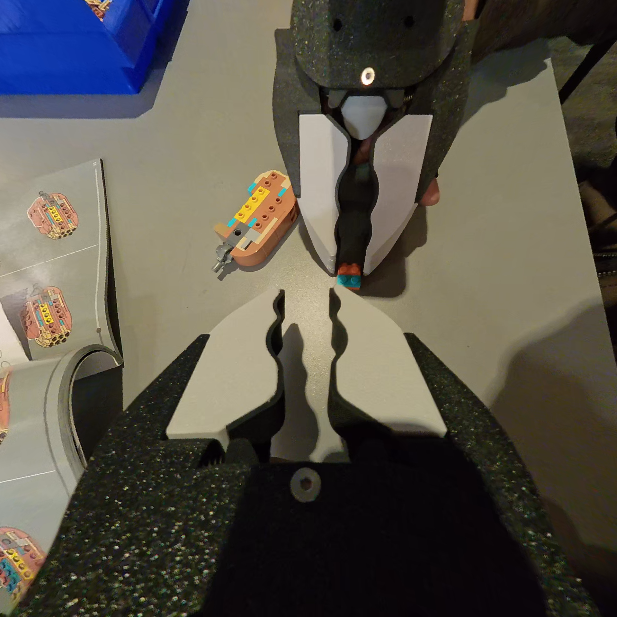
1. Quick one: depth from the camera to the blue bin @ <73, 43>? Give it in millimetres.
around 216 mm
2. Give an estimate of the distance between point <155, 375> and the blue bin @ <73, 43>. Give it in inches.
around 11.2 in
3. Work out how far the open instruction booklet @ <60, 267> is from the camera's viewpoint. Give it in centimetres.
around 20.2 cm
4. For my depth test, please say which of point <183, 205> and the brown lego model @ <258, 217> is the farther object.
point <183, 205>
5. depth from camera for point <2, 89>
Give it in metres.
around 0.267 m
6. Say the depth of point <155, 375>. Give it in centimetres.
around 17.8 cm
